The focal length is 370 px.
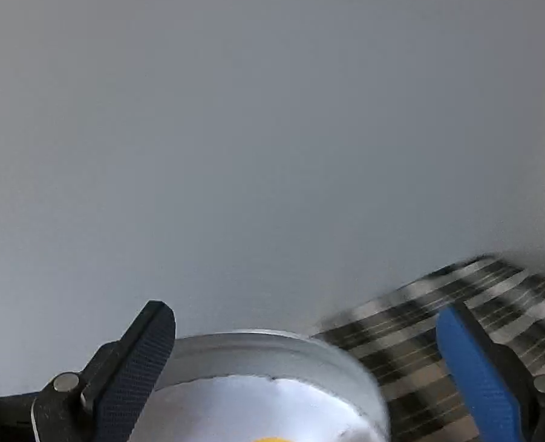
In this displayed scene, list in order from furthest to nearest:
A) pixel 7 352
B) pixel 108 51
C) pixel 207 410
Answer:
pixel 7 352 > pixel 108 51 > pixel 207 410

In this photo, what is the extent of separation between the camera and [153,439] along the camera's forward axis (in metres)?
0.249

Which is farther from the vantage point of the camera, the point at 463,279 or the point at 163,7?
the point at 463,279

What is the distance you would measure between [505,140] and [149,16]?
447mm

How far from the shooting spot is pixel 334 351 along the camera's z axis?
22.4 centimetres

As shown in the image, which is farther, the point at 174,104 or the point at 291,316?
the point at 291,316

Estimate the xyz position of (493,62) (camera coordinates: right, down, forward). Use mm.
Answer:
(281, -202, 382)

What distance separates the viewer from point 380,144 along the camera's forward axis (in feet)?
1.233

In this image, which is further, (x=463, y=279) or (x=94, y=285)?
(x=463, y=279)

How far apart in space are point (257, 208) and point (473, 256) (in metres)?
0.278

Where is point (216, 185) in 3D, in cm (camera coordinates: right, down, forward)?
(-5.5, -3.4, 35.6)

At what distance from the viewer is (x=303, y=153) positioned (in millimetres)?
365

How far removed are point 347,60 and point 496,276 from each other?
0.293 metres

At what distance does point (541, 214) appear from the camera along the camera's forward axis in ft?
1.414

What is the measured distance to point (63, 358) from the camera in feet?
1.169

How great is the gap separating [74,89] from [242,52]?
0.573 feet

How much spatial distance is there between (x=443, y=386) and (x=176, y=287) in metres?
0.263

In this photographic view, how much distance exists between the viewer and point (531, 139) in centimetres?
40.9

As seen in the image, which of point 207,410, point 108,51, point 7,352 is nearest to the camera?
point 207,410

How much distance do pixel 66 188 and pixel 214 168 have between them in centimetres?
15.5

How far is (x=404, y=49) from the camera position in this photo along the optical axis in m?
0.363

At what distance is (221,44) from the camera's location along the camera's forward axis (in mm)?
334

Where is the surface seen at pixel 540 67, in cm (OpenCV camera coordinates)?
(38.0, -21.9, 39.6)
